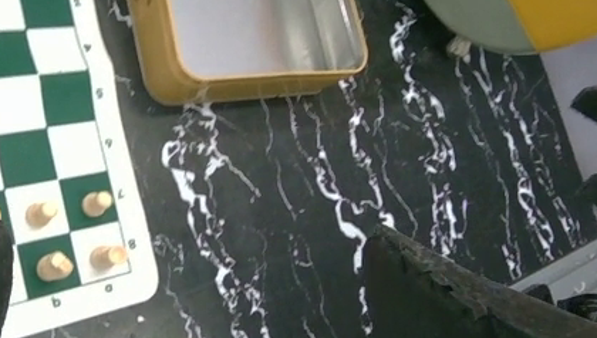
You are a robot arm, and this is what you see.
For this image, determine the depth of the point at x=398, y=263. Depth: 0.128 m.
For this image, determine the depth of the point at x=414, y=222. Depth: 0.606 m.
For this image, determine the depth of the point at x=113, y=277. Depth: 0.411 m.
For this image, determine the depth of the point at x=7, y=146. Depth: 0.382 m.
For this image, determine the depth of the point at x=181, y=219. Depth: 0.453 m.
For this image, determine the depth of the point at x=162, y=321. Depth: 0.429 m.
